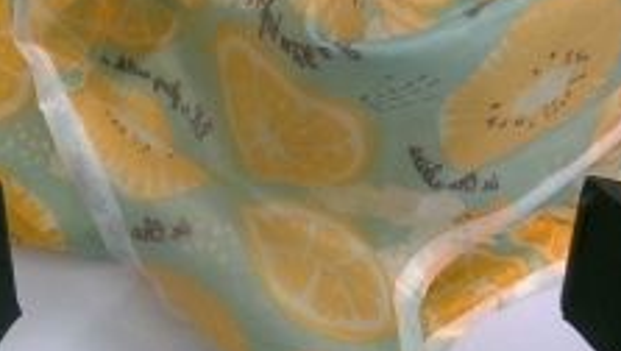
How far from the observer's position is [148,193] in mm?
133

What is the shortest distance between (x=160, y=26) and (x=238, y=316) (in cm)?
7.3

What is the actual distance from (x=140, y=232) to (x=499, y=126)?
8.4cm

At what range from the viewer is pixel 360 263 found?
149 millimetres

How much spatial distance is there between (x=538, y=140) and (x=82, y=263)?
0.13 metres

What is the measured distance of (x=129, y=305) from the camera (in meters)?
0.17

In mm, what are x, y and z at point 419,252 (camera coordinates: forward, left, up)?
(157, -27, -19)

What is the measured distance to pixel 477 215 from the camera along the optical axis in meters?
0.16

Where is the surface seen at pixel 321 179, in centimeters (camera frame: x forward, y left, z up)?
(14.3, -0.2, -0.1)

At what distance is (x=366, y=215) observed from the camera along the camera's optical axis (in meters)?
0.15

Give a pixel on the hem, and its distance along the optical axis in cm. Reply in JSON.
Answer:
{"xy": [474, 235], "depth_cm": 16.5}

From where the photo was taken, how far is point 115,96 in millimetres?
142

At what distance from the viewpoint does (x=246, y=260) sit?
0.14 m

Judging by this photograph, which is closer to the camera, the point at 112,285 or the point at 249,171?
the point at 249,171

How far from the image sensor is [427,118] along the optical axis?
13.1cm

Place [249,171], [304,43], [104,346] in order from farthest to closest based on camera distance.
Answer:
1. [104,346]
2. [249,171]
3. [304,43]

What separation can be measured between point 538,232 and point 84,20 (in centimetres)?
16.9

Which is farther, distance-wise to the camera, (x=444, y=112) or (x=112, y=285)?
(x=112, y=285)
